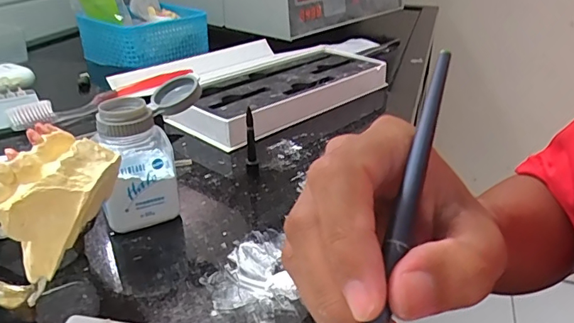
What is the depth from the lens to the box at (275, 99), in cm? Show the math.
Edges: (187, 133), (370, 57)
Real size across the line of sight ≈ 18.9 cm
Size in pixels = √((370 − 187)² + (133 − 57)²) = 198 px
Focal length ≈ 470 px
Depth = focal length × real size ÷ size in pixels = 470 × 18.9 ÷ 198 = 44.9 cm
